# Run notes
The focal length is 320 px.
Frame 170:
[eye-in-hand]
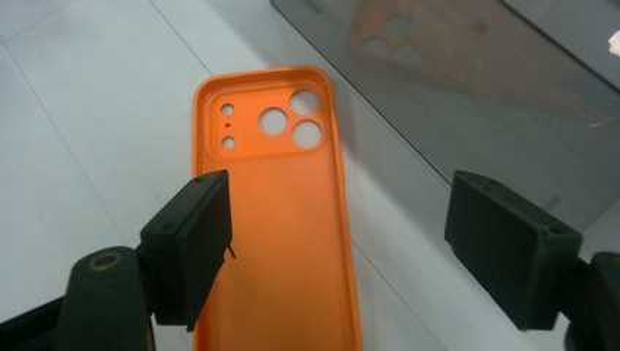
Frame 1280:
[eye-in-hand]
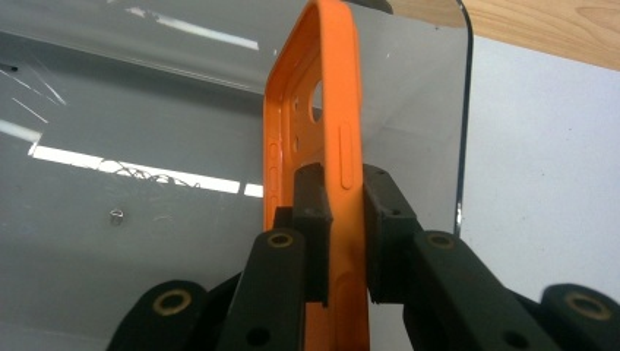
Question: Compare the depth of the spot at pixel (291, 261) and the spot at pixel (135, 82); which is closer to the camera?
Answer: the spot at pixel (291, 261)

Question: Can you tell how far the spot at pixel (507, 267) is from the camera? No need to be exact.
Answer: 7 inches

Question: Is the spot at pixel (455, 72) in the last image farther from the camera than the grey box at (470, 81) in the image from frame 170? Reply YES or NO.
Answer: NO

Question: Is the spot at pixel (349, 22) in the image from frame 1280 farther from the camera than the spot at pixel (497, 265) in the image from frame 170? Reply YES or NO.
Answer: YES

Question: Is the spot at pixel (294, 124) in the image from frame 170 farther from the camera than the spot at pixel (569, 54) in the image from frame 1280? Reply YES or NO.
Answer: NO

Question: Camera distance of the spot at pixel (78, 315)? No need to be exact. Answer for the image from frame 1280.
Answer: 6 inches

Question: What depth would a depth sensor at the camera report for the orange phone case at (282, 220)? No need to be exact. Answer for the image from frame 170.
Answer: 6 inches

